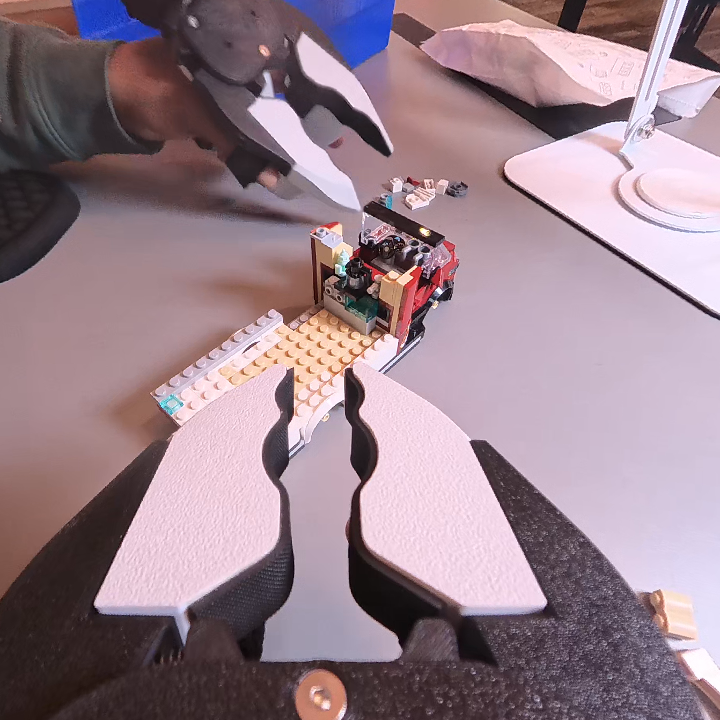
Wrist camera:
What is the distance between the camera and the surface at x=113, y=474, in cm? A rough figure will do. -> 20
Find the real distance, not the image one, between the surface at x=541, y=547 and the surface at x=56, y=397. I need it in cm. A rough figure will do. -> 25
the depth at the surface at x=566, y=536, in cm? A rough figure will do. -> 8
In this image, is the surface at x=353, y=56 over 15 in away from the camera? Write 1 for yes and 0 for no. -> 1
